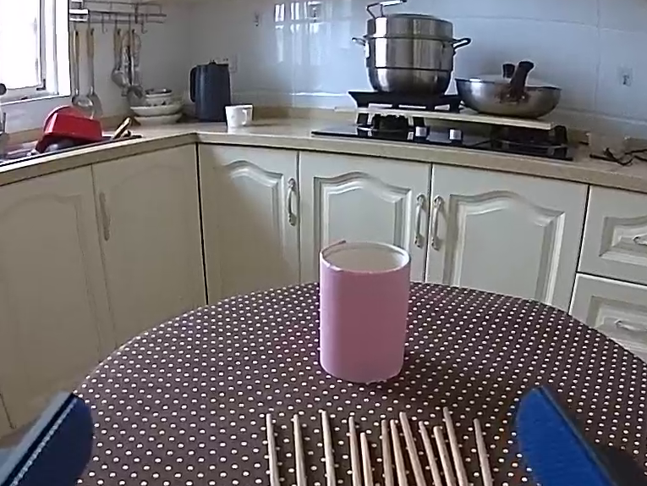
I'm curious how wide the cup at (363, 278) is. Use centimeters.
Something like 8.0 centimeters.
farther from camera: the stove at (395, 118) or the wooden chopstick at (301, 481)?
Probably the stove.
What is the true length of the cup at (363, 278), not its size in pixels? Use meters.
It's 0.135 meters long.
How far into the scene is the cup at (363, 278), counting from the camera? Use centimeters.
Roughly 44.4 centimeters.
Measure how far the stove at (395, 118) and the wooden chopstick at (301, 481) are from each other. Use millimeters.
approx 1395 millimeters
